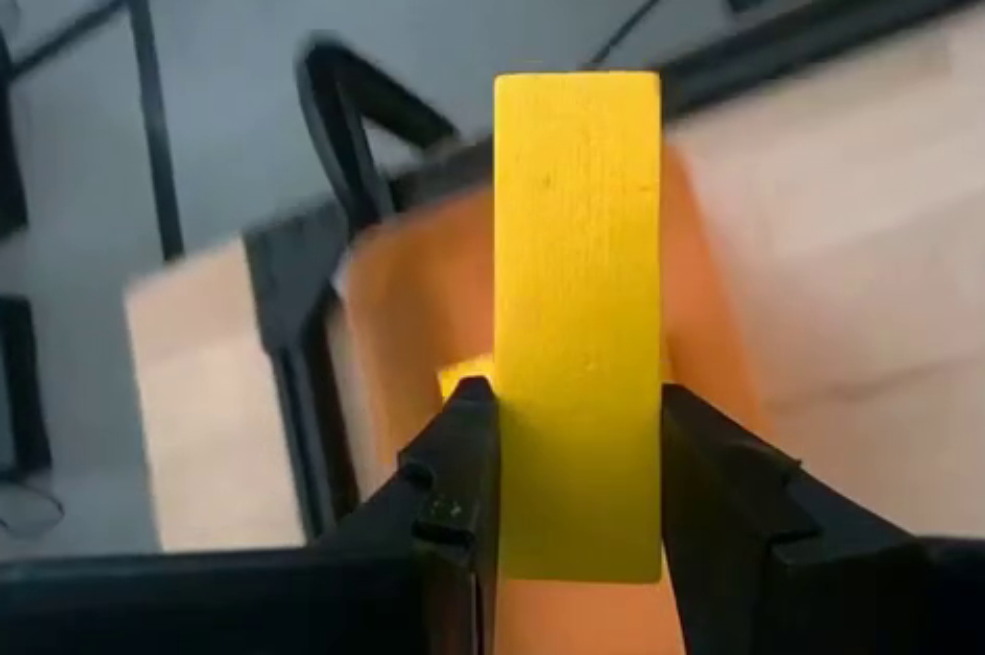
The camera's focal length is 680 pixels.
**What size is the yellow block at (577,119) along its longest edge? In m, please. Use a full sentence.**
The true length of the yellow block at (577,119), not its pixel size, is 0.07 metres.

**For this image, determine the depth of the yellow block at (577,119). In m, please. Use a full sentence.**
The camera depth at the yellow block at (577,119) is 0.09 metres.

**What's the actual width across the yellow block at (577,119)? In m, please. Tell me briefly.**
The yellow block at (577,119) has a width of 0.02 metres.

